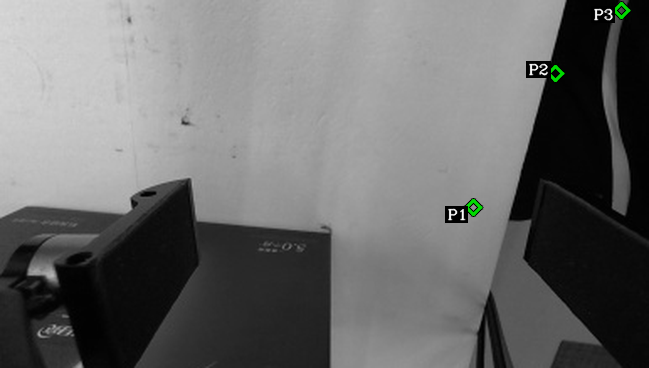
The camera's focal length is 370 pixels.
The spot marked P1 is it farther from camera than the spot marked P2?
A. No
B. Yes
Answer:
A
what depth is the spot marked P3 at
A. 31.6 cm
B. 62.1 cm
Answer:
A
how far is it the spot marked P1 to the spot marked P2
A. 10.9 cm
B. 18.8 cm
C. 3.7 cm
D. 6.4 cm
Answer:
B
